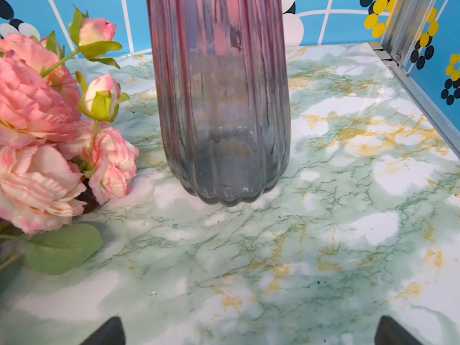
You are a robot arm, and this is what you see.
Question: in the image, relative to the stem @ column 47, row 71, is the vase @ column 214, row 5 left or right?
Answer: right

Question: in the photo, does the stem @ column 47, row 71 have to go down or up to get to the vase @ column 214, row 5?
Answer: up

